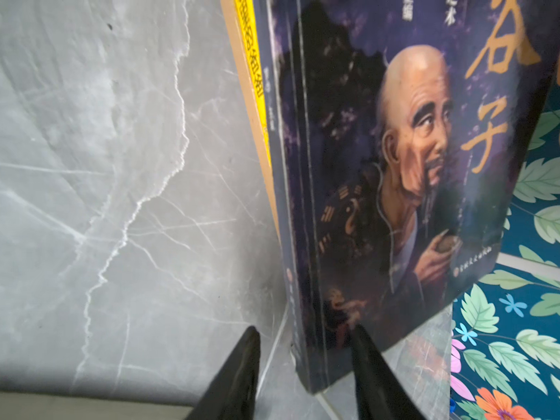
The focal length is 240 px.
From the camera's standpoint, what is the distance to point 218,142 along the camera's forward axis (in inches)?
5.21

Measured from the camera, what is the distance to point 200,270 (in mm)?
142

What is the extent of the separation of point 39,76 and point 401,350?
364mm

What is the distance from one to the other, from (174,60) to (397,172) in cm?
11.2

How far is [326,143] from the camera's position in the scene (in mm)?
67

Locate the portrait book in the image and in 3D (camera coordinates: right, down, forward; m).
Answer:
(406,163), at (0.048, -0.016, 0.085)

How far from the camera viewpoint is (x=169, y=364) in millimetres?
145

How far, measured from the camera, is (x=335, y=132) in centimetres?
6.7

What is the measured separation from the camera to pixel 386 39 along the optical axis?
67 mm

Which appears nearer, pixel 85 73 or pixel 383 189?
pixel 383 189

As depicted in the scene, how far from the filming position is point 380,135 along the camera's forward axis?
7.6cm

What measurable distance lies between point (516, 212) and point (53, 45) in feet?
1.334

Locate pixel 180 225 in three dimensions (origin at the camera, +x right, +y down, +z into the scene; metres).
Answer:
(-0.052, 0.008, 0.132)

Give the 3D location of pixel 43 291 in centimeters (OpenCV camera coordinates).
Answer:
(-9.9, 3.2, 11.2)

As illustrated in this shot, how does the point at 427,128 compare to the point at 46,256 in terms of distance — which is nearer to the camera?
the point at 427,128

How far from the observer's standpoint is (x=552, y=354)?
272 millimetres

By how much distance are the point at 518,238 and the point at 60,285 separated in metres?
0.415

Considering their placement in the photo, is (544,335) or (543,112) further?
(544,335)
